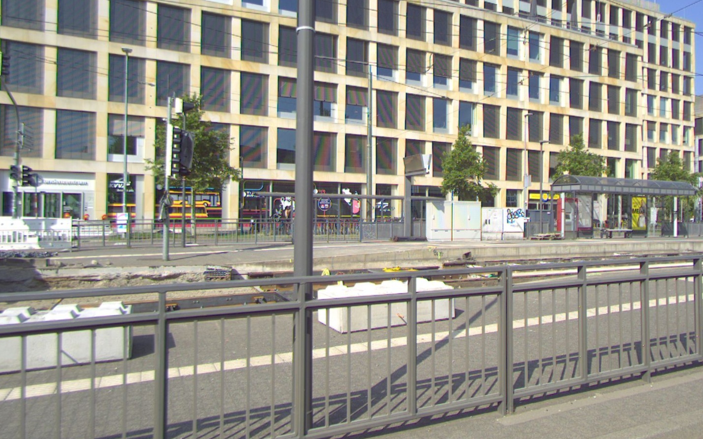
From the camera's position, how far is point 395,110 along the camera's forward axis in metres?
39.9

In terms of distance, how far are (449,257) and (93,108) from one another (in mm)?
26479

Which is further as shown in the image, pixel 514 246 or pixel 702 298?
pixel 514 246

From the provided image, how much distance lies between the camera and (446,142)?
42190 mm

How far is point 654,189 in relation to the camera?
924 inches

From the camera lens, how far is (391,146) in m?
40.1

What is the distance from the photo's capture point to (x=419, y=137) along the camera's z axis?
133 ft

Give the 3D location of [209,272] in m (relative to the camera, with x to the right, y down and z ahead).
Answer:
(-3.73, 1.35, 13.10)

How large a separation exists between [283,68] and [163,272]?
11597 mm

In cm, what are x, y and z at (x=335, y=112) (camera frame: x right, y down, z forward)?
(-121, -812, 3784)

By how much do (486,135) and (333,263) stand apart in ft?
110

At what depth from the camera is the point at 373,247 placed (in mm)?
15707

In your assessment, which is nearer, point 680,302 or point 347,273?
point 680,302

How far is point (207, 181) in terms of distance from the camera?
2839 centimetres

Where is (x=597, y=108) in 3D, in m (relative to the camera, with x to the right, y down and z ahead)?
(26.15, -11.38, 49.53)

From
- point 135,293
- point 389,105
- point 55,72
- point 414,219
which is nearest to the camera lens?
point 135,293

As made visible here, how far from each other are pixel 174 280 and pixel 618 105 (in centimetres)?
5209

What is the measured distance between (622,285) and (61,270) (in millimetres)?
12838

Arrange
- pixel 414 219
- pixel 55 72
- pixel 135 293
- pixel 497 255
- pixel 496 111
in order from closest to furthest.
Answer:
pixel 135 293 < pixel 497 255 < pixel 414 219 < pixel 55 72 < pixel 496 111

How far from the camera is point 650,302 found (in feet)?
22.1

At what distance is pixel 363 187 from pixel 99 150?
18.7 m

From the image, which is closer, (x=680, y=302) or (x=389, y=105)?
(x=680, y=302)

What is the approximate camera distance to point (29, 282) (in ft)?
41.2
